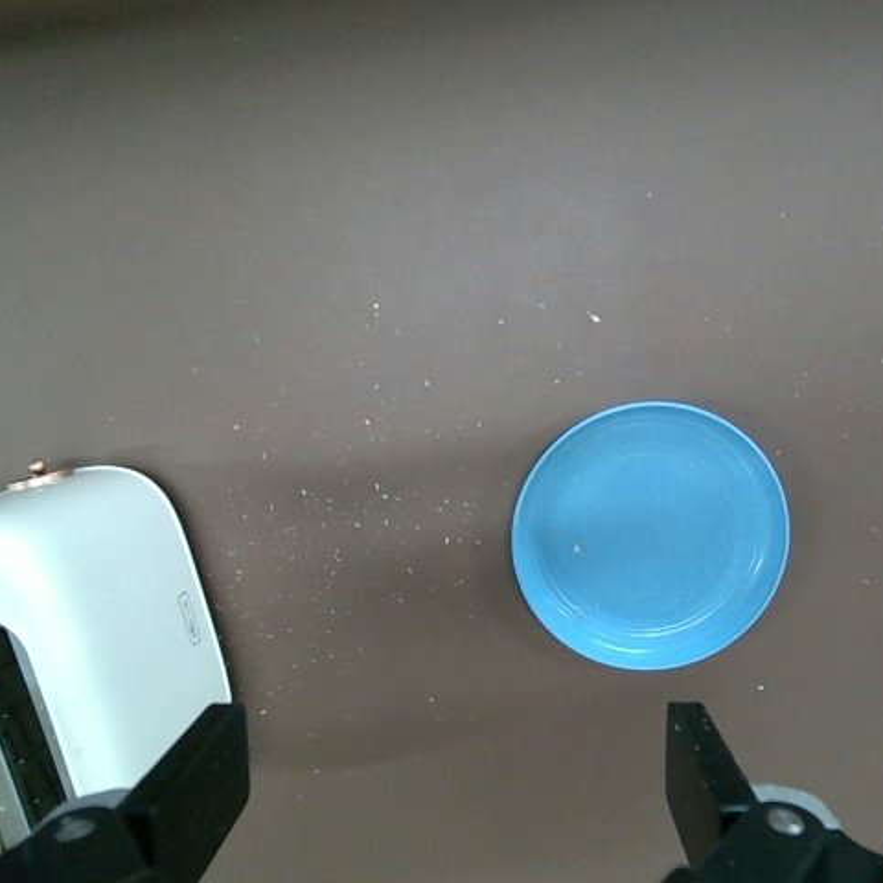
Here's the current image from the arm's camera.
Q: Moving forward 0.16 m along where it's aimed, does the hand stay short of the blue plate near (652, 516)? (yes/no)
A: Yes
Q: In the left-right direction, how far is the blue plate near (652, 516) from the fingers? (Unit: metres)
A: 0.118 m right
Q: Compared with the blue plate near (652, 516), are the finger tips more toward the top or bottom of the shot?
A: Bottom
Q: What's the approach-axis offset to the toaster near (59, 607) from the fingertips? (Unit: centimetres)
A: About 20.6 cm
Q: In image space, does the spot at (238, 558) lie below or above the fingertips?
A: Above
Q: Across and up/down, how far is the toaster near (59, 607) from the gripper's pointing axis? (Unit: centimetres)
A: 22.5 cm left, 4.0 cm down
